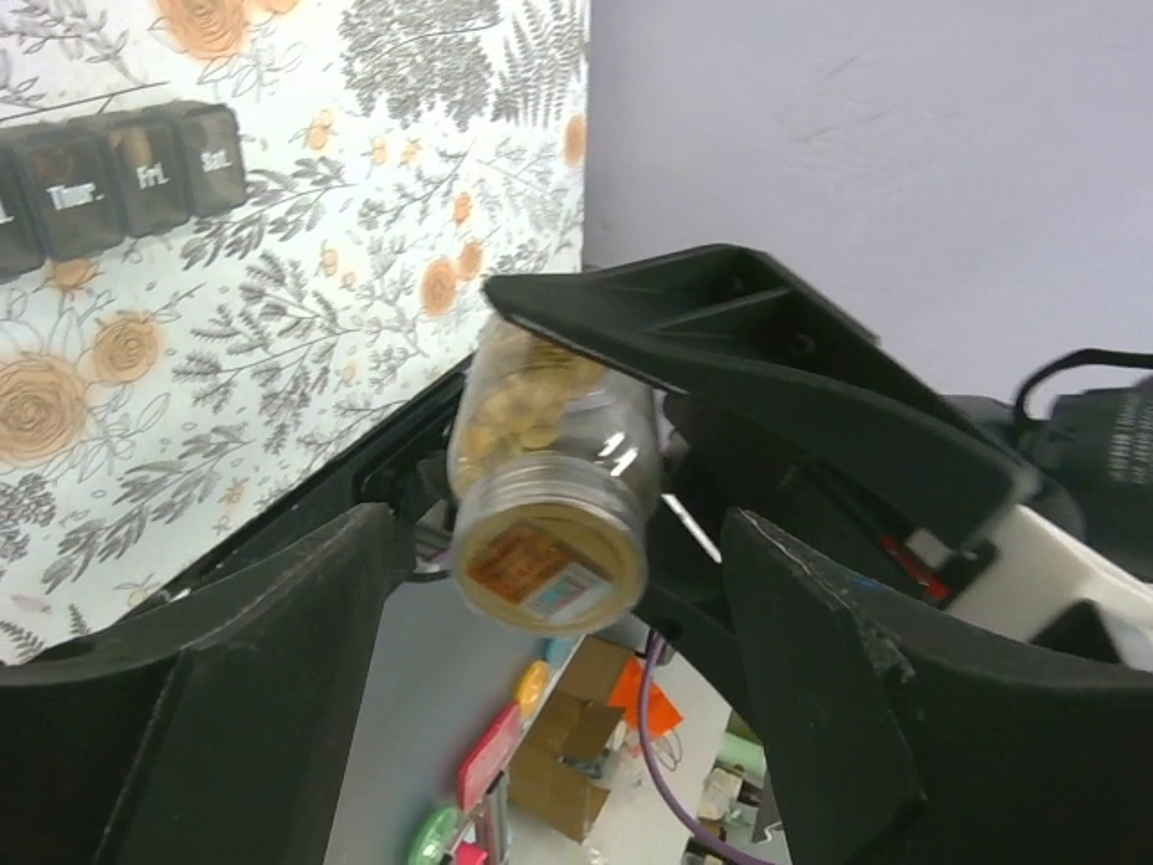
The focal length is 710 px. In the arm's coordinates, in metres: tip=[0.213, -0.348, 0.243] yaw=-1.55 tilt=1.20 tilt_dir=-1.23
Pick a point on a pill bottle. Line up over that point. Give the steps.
Pill bottle: at (553, 458)
Where the gripper would land: (555, 524)
Offset right in the image: about 0.001 m
Offset up in the image: about 0.016 m
Image right, in the arm's axes = (cos(yaw), sin(yaw)) = (cos(-1.55), sin(-1.55)) = (0.021, -1.000)
Image up, in the arm's axes = (-sin(yaw), cos(yaw)) = (1.000, 0.021)
Move = offset right * image right + offset up * image up = 0.001 * (0.021, -1.000) + 0.016 * (1.000, 0.021) = (0.016, -0.001) m
Goal = tip + move = (0.213, -0.348) + (0.016, -0.001) = (0.229, -0.349) m
Distance to move = sqrt(0.016^2 + (-0.001)^2) = 0.016 m
Lined up to begin with (within 0.02 m)? 0.016 < 0.02, so yes
